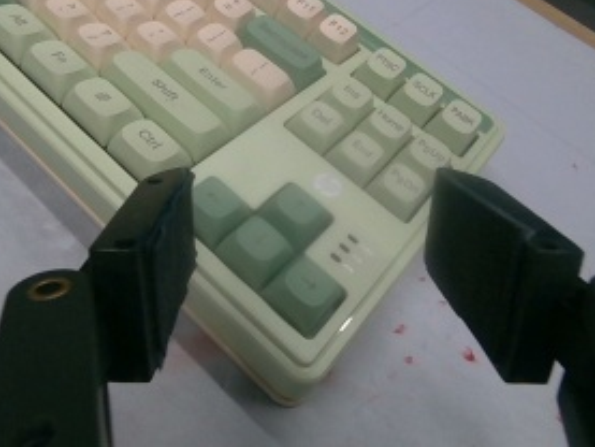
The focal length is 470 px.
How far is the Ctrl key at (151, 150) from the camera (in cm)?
15.3
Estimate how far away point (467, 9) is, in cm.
34.5
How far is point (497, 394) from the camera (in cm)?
16.2
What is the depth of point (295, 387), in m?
0.130
